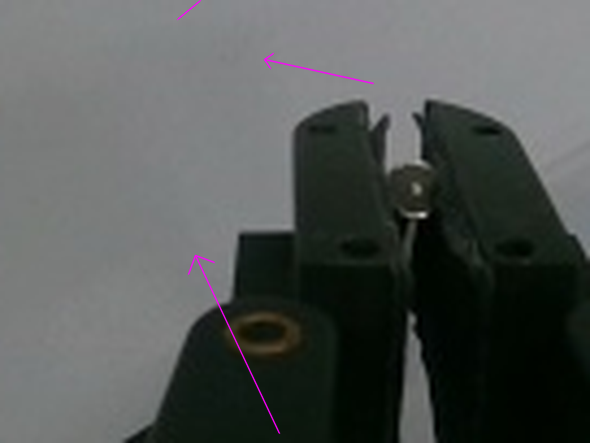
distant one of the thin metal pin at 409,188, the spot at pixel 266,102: the spot at pixel 266,102
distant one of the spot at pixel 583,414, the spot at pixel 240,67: the spot at pixel 240,67
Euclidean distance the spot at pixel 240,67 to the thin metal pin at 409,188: 71 mm
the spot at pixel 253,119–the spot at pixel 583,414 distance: 98 mm
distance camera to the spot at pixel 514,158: 95 mm
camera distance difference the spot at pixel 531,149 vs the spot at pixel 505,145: 67 mm
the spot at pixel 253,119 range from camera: 159 mm
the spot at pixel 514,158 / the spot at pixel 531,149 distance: 72 mm
